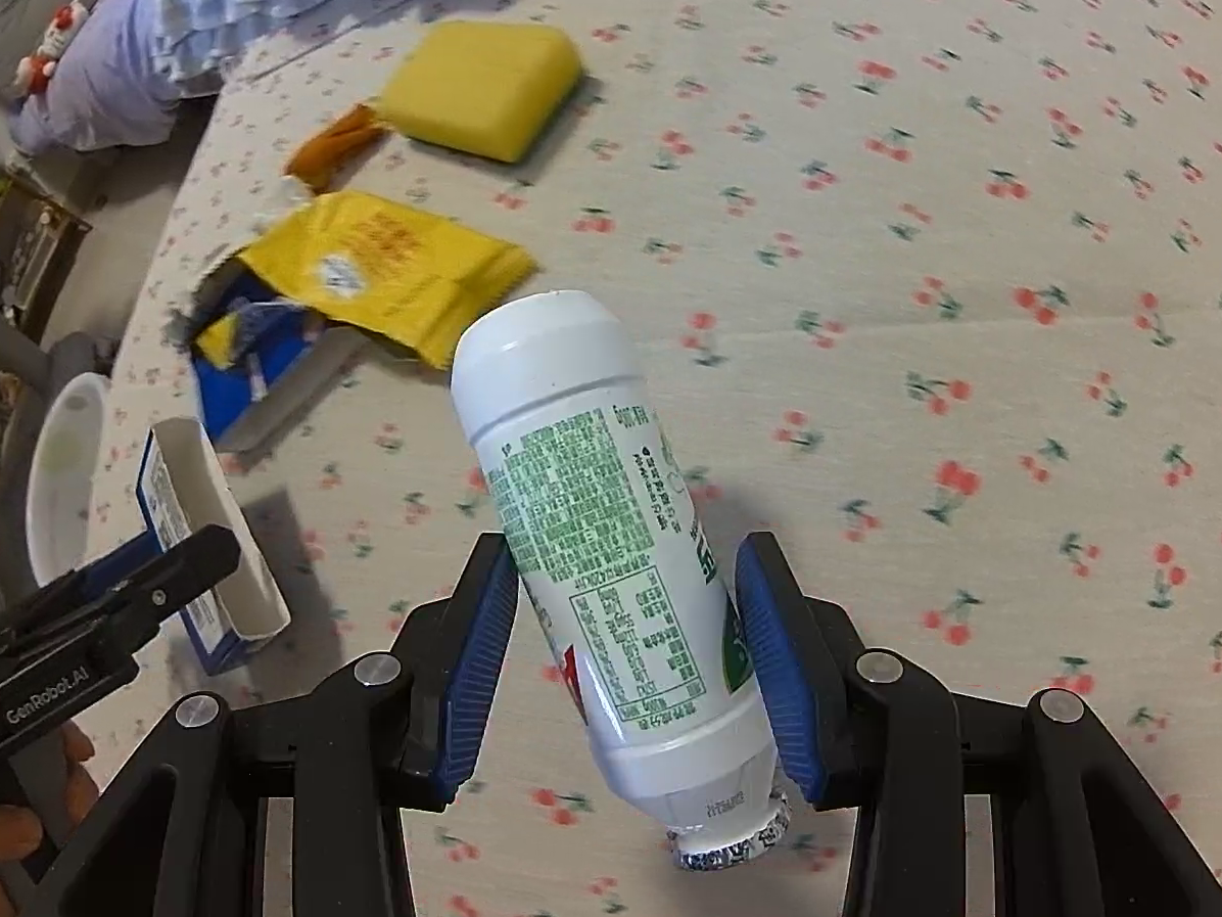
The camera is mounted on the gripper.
After the wrist spins the camera half a turn around its viewing axis, where would the white plastic bottle located at [610, 549] be relative to the shiny yellow pouch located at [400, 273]: right or left? left
Sweeping your eyes right to left across the picture, which one do you see second, the white plastic bottle located at [610, 549] or the shiny yellow pouch? the shiny yellow pouch
If a photographer sorted just the shiny yellow pouch and the white plastic bottle located at [610, 549] into near and far layers, would the white plastic bottle located at [610, 549] go in the background or the foreground? the foreground
